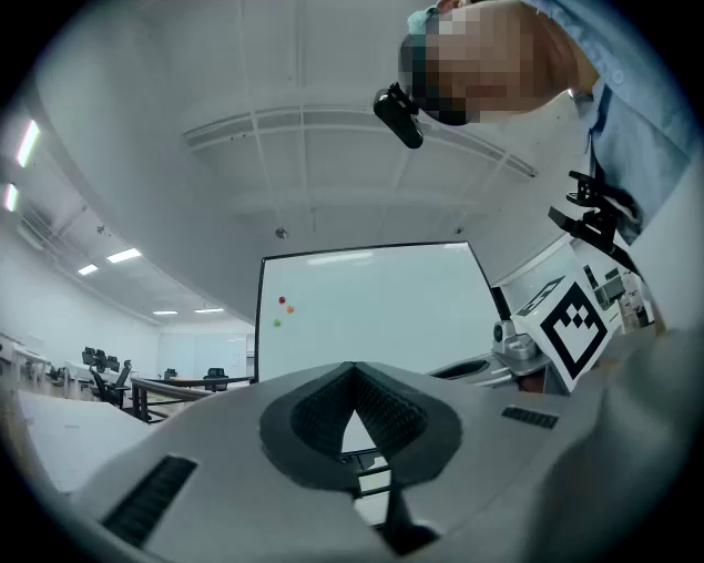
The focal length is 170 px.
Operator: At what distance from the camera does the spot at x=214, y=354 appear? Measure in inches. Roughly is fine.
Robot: 160in
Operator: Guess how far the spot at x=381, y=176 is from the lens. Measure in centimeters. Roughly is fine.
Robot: 238cm
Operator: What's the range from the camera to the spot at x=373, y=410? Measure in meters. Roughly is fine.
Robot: 0.08m
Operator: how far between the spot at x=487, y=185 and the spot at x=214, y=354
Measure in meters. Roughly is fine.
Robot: 8.09m
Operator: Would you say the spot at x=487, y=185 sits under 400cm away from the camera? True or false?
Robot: true
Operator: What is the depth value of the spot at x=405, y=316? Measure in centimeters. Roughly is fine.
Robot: 70cm
